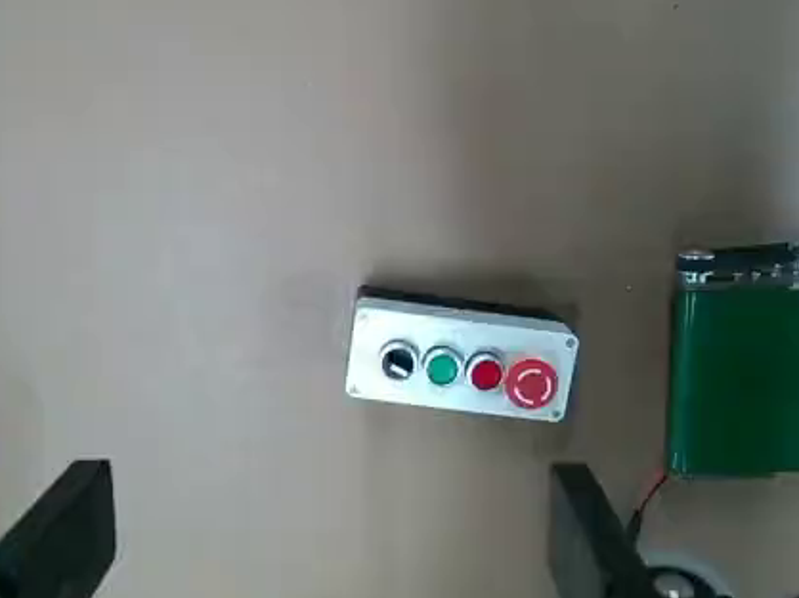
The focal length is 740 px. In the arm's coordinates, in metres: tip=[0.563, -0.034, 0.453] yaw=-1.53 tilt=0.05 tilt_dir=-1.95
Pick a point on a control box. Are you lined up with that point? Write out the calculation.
Control box: at (461, 363)
Where the gripper would land: (349, 214)
Error right in the image ≈ 0.083 m
Error up in the image ≈ -0.104 m
Image right, in the arm's axes = (cos(yaw), sin(yaw)) = (cos(-1.53), sin(-1.53)) = (0.041, -0.999)
Image up, in the arm's axes = (-sin(yaw), cos(yaw)) = (0.999, 0.041)
Move = error right × image right + error up × image up = 0.083 × (0.041, -0.999) + (-0.104) × (0.999, 0.041) = (-0.100, -0.087) m
New position = tip + move = (0.563, -0.034) + (-0.100, -0.087) = (0.463, -0.121) m
Distance to move = √((-0.100)² + (-0.087)²) = 0.133 m
Lined up (within 0.02 m)? 0.133 ≥ 0.02, so no
